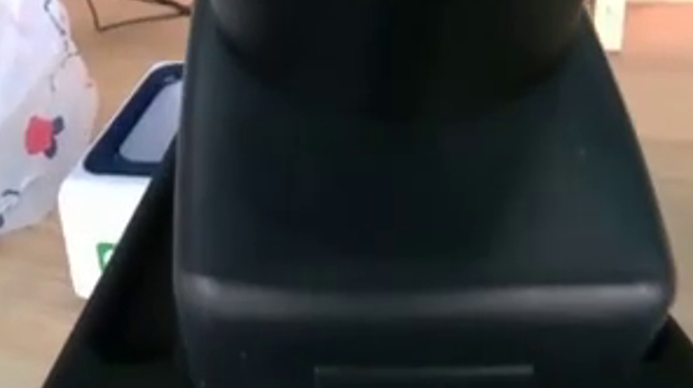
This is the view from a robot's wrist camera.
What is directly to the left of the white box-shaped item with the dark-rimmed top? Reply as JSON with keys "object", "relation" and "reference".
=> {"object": "whitish plastic bag with a red print", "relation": "next to, on the left of", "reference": "white box-shaped item with a dark-rimmed top"}
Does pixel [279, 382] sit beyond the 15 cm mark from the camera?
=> No
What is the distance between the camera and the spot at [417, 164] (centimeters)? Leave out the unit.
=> 6.5
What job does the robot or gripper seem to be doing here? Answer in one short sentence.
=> The task isn't clear, because a large black object blocks most of the view.
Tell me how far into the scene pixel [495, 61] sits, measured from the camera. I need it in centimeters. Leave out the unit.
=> 6.4
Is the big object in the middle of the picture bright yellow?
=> No, it's black.
